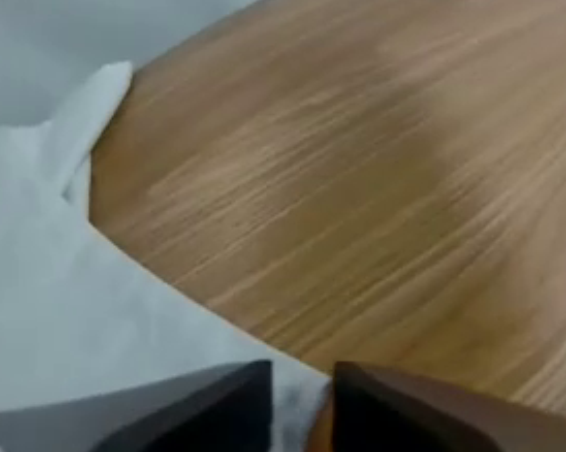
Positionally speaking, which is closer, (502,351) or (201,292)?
(502,351)

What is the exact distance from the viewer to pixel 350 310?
0.14m

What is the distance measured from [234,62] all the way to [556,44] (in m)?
0.28

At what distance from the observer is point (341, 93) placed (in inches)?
8.01

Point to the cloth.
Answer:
[32,283]

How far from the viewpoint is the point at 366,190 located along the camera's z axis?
0.540 ft

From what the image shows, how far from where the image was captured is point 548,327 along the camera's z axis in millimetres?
106

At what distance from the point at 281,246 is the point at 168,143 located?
138mm

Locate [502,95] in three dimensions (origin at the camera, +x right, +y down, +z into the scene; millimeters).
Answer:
(141, -83, 164)

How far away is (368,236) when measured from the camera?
0.501 ft

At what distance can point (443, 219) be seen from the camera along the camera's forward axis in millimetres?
144

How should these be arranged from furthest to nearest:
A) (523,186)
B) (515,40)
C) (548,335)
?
1. (515,40)
2. (523,186)
3. (548,335)

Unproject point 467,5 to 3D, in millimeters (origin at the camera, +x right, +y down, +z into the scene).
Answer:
(166, -200, 216)

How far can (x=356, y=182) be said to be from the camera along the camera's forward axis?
0.17 meters

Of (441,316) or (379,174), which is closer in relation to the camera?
(441,316)

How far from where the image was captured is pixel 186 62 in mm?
293

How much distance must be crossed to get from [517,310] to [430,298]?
0.04 metres

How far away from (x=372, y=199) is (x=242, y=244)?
0.08 meters
